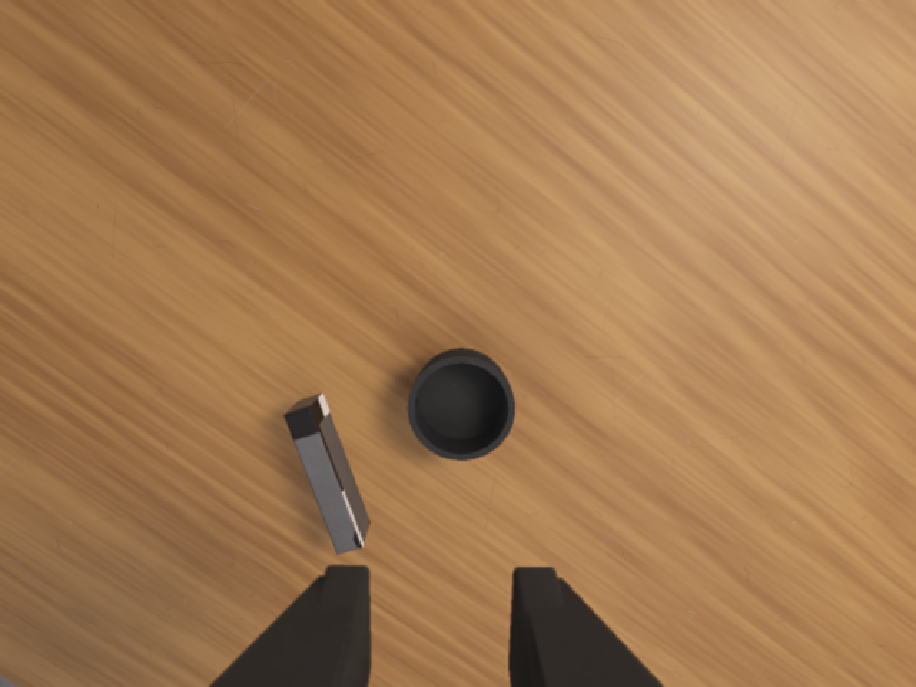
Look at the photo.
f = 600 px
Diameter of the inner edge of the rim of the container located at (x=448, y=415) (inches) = 1.2
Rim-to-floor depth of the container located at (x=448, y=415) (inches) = 0.6
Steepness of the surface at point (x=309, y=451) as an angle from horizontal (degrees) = 0
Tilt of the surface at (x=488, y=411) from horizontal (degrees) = 0
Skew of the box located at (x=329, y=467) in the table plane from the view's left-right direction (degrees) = 72
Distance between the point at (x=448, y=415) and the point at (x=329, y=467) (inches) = 1.7
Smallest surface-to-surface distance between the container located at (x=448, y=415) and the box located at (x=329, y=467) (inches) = 1.1
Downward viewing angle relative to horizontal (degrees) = 81
